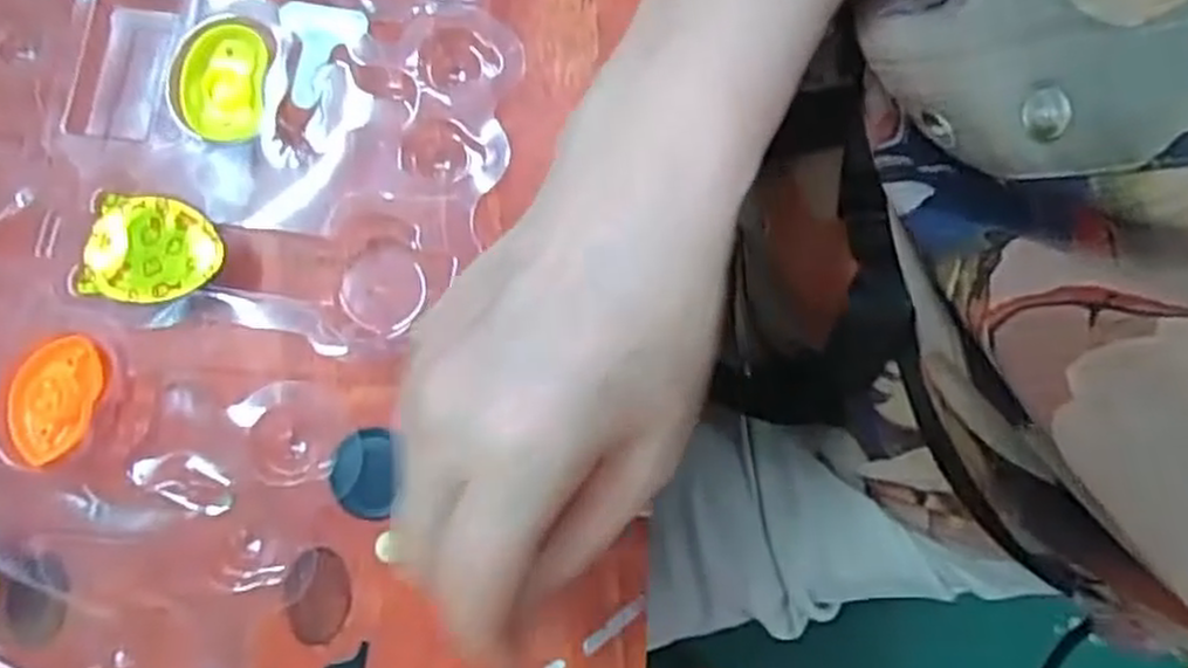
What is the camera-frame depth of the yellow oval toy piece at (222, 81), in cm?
33.9
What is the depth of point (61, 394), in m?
0.315
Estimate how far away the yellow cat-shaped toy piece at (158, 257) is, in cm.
32.3
